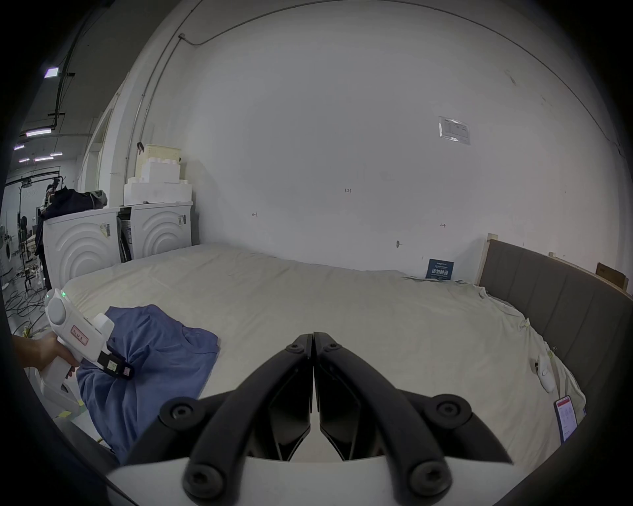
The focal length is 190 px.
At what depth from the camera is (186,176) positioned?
4.670 feet

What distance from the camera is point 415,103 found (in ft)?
2.720

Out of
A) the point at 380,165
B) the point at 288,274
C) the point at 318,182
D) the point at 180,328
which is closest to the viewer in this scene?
the point at 180,328

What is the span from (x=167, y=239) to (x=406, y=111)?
1876mm

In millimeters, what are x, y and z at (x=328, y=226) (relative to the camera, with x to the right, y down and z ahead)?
(73, -172, 1162)

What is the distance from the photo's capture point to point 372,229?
1.094 meters

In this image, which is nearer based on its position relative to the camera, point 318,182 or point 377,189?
point 377,189

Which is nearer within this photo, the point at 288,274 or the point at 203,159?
the point at 288,274

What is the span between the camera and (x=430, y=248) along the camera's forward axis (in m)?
1.017

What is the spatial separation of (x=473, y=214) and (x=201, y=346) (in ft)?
4.731

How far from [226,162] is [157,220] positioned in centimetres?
70.0

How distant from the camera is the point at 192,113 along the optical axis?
1275 millimetres

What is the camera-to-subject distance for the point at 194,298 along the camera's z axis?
56.2cm

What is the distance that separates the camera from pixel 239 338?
0.424 meters

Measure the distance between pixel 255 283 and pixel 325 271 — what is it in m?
0.397

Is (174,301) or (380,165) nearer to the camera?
(174,301)

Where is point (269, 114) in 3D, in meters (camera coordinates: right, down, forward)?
(-0.349, -1.016, 1.099)

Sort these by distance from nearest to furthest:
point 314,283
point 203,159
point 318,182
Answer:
1. point 314,283
2. point 318,182
3. point 203,159

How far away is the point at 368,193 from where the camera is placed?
3.466 ft

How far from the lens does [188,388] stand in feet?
0.810

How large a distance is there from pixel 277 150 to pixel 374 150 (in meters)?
0.648

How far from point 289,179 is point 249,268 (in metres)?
0.644

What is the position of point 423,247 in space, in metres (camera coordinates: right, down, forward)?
(0.654, -0.037, 1.029)
